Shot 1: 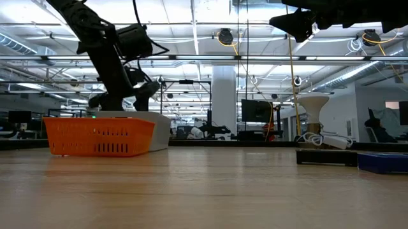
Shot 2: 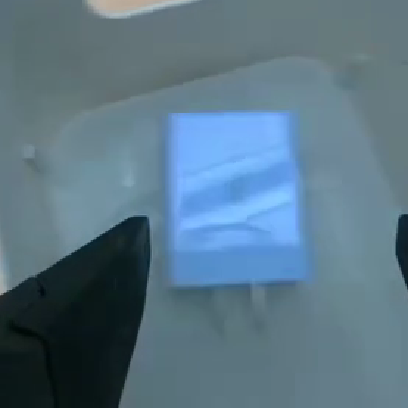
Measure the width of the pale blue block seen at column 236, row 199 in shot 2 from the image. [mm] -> 42 millimeters
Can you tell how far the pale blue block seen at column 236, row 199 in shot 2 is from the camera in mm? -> 151 millimeters
